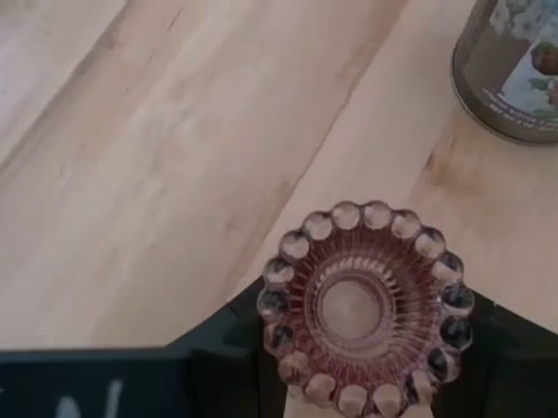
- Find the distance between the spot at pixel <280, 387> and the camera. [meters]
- Its depth is about 0.078 m.
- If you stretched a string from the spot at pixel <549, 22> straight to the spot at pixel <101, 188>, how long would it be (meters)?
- About 0.193 m.
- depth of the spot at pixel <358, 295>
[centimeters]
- Depth: 8.1 cm.
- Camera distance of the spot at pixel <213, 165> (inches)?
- It's about 7.3 in away.
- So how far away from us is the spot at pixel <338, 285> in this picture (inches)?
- The camera is 3.2 in from the spot at pixel <338, 285>.
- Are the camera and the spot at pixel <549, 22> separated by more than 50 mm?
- Yes.
